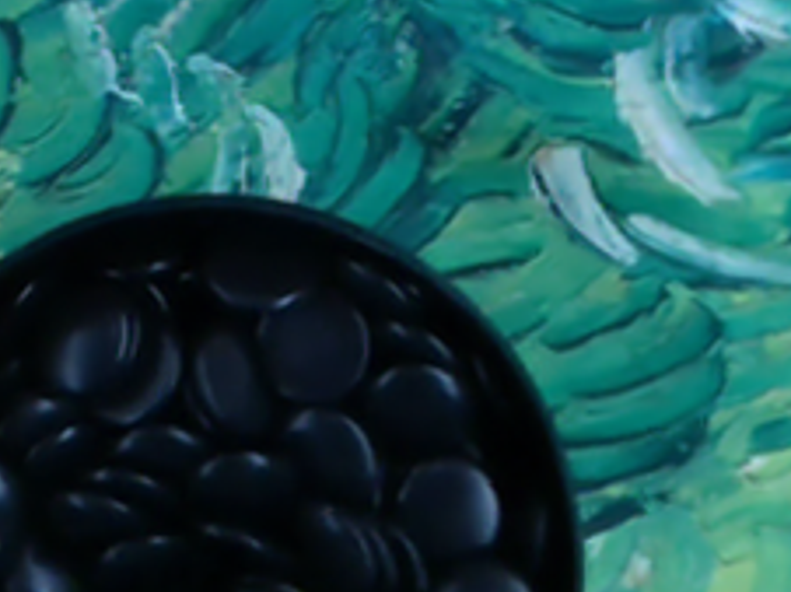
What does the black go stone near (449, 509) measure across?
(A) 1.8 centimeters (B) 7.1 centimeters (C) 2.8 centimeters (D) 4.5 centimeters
(A) 1.8 centimeters

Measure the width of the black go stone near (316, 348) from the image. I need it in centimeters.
1.9 centimeters

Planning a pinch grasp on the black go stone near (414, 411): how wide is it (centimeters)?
1.9 centimeters

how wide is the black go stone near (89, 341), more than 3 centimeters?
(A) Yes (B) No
(B) No

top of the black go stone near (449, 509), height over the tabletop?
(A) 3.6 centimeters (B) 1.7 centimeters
(A) 3.6 centimeters

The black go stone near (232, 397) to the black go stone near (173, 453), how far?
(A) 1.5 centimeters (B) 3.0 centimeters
(A) 1.5 centimeters

